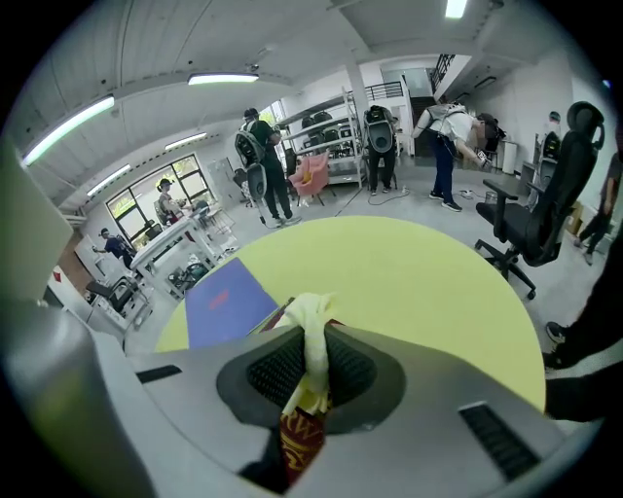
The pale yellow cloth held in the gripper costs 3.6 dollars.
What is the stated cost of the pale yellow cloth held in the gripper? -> 3.6 dollars
how far the cloth located at (311, 326) from the spot at pixel (318, 117) -> Approximately 3.75 m.
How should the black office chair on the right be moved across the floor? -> Roll it gently on its wheels.
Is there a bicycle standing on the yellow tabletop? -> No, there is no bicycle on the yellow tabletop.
Judging by depth only, is the cloth located at (311, 326) nearer to the viewer than the spot at pixel (318, 117)? Write 1 for yes and 0 for no. -> 1
How big is the depth gap between the spot at pixel (424, 176) and the spot at pixel (420, 200)? -> Approximately 0.68 m.
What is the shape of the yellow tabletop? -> The yellow tabletop is round.
